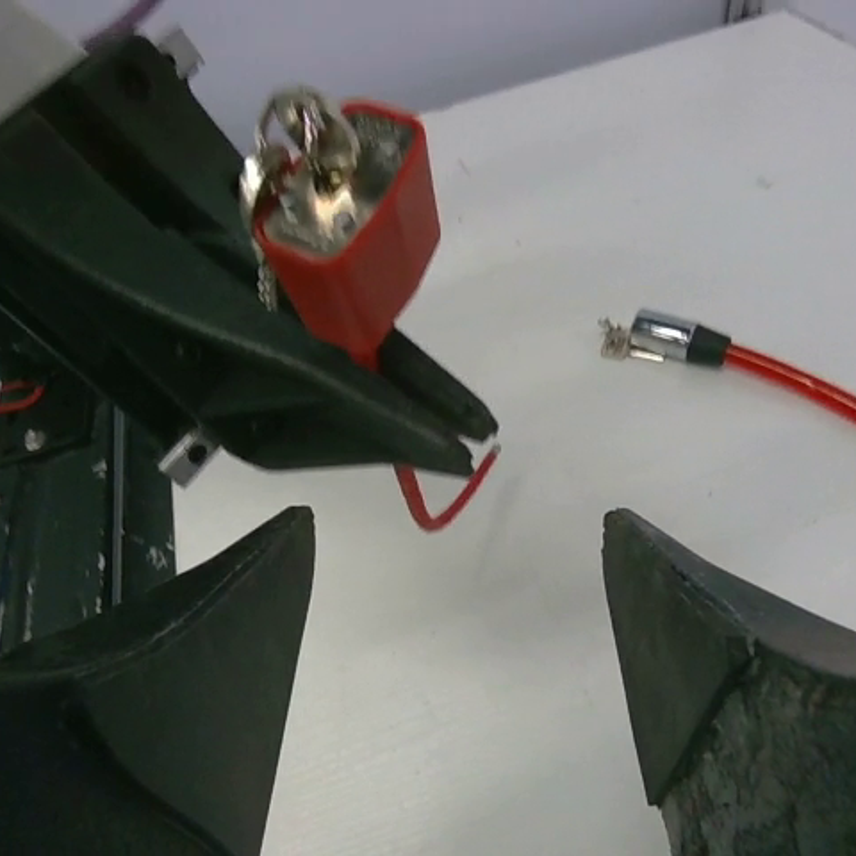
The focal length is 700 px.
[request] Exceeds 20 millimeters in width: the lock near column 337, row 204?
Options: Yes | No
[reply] Yes
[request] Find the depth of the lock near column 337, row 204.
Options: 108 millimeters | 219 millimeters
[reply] 108 millimeters
